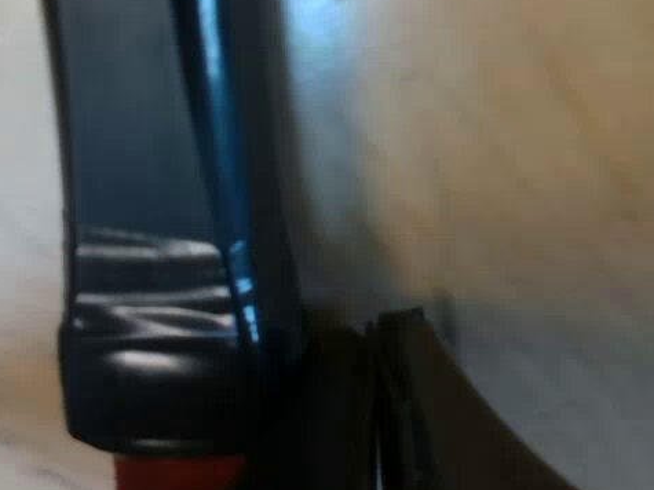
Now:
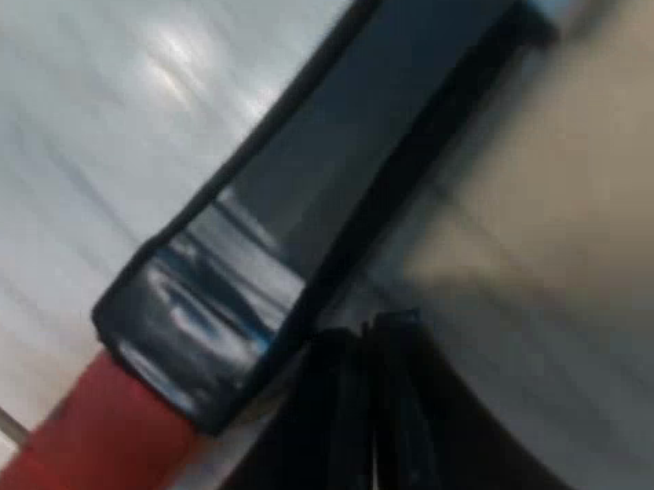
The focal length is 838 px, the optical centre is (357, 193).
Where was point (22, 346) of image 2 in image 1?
out of view
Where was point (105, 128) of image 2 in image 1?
out of view
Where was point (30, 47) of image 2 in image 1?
out of view
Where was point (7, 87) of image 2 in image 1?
out of view
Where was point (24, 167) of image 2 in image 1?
out of view
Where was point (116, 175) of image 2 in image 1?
out of view
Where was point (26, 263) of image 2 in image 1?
out of view
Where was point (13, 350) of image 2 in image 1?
out of view
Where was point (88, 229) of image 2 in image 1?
out of view
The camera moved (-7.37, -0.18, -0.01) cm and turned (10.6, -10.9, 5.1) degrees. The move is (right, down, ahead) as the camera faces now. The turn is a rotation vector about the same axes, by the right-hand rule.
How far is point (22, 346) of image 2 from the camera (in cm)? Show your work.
Same point in image 1: out of view, so can't triangulate
Depth ≈ 14.8 cm
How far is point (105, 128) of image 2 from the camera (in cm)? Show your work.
Same point in image 1: out of view, so can't triangulate
Depth ≈ 13.8 cm
